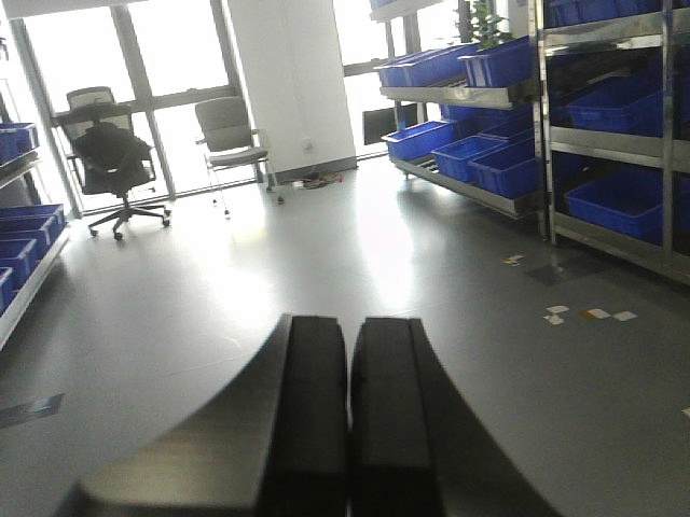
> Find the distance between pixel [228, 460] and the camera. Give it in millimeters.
69 mm.
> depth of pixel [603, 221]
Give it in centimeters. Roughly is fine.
215 cm.
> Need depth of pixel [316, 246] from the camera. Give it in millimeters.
3106 mm.
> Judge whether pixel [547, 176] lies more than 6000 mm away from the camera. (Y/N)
N.
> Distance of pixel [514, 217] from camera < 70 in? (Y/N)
N.
